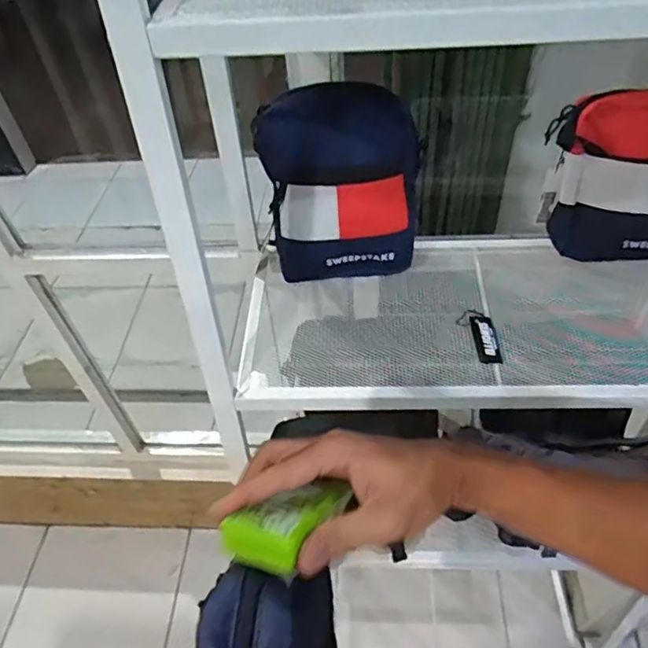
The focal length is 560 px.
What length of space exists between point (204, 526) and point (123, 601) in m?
0.253

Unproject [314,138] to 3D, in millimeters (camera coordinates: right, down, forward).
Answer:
(-10, -196, 590)

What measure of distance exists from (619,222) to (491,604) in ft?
3.304

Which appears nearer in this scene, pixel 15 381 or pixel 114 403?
pixel 114 403

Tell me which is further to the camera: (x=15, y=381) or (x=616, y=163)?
(x=15, y=381)

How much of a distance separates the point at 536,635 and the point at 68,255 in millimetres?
1251

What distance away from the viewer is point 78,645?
1320 mm

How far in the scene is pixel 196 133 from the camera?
24.10 inches

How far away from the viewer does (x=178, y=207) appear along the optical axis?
1.394 ft

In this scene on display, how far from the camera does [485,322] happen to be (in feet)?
1.985

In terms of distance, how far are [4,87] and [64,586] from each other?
6.957ft

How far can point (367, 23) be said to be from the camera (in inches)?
12.68

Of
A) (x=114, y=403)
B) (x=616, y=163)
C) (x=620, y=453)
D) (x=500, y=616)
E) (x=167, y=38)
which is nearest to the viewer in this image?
(x=167, y=38)

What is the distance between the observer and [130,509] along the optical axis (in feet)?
4.792

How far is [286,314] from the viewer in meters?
0.861

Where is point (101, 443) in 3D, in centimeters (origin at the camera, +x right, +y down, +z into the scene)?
(-51.3, 27.7, 128.7)

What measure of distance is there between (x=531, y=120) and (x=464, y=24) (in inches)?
31.76

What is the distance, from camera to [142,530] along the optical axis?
1.481 m

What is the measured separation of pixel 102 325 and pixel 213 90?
1499 millimetres

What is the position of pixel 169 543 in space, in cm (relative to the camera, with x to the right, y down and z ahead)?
(-40.6, 57.8, 146.6)

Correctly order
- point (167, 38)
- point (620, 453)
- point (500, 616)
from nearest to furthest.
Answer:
point (167, 38) < point (620, 453) < point (500, 616)

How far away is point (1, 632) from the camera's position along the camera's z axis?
133.7cm

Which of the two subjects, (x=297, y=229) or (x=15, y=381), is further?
(x=15, y=381)
